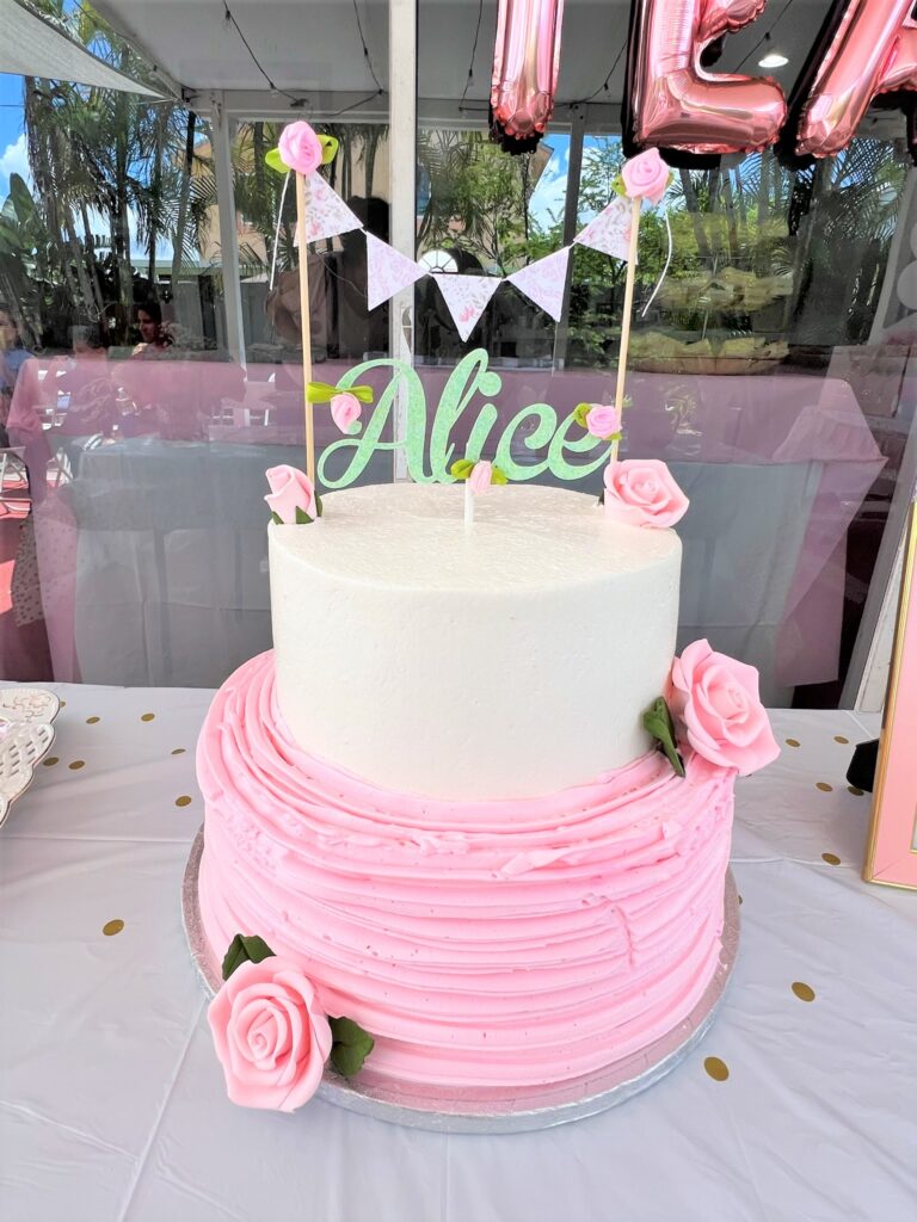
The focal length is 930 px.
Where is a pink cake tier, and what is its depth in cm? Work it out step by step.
Location: (466, 900)
Edge pixels: (205, 837), (715, 962)
Size in the image = √((715 - 205)² + (962 - 837)²) = 525 px
Real size ≈ 23.8 cm
Depth = focal length × real size / size in the image = 930 × 23.8 / 525 = 42.2 cm
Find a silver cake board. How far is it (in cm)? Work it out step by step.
Location: (496, 1102)
Edge pixels: (207, 988), (671, 1067)
Size in the image = √((671 - 207)² + (1067 - 988)²) = 471 px
Real size ≈ 21.4 cm
Depth = focal length × real size / size in the image = 930 × 21.4 / 471 = 42.3 cm
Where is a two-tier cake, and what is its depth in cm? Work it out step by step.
Location: (472, 792)
Edge pixels: (434, 1085), (511, 489)
Size in the image = √((511 - 434)² + (1085 - 489)²) = 601 px
Real size ≈ 27.6 cm
Depth = focal length × real size / size in the image = 930 × 27.6 / 601 = 42.7 cm
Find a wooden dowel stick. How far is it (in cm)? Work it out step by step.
Location: (306, 325)
Edge pixels: (299, 173), (313, 487)
Size in the image = √((313 - 299)² + (487 - 173)²) = 314 px
Real size ≈ 16.0 cm
Depth = focal length × real size / size in the image = 930 × 16.0 / 314 = 47.4 cm
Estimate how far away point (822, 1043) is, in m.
0.467
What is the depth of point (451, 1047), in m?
0.418
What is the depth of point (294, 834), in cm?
41.4
